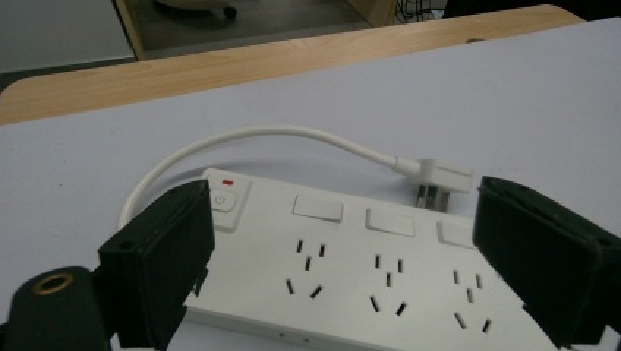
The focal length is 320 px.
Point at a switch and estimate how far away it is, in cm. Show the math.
Location: (384, 223)
Endpoints: (367, 218), (414, 227)
Size in pixels = √((414 - 367)² + (227 - 218)²) = 48 px
Actual size ≈ 2.9 cm
Depth = focal length · actual size / size in pixels = 320 · 2.9 / 48 = 19.3 cm
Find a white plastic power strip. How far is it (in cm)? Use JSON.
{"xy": [346, 272], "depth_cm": 17.1}
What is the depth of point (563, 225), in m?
0.067
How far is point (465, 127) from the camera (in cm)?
29.4
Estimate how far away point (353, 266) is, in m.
0.174
